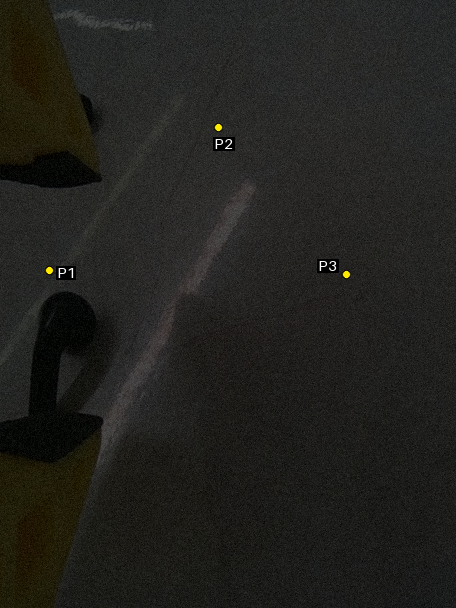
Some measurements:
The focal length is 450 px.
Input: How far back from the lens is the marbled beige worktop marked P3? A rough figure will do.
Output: Seen from the camera, the marbled beige worktop marked P3 lies at a depth of 10 centimeters.
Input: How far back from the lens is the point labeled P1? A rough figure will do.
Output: Along the camera's viewing axis, the point labeled P1 is 13 centimeters out.
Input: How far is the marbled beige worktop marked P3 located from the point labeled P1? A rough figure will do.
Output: Going straight from the marbled beige worktop marked P3 to the point labeled P1 covers 9 centimeters.
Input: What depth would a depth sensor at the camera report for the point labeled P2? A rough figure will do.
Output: From the lens, the point labeled P2 is about 13 centimeters away.
